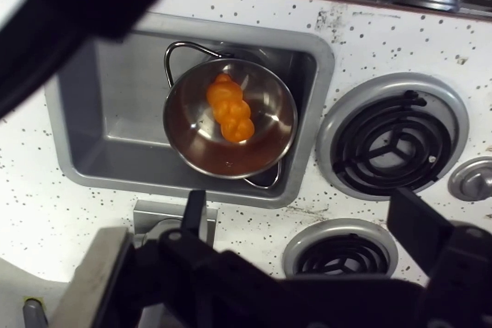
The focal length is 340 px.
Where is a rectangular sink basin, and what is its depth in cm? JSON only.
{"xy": [107, 91], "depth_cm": 38.3}
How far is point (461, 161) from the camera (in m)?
0.336
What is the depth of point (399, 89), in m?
0.294
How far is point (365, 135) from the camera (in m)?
0.312
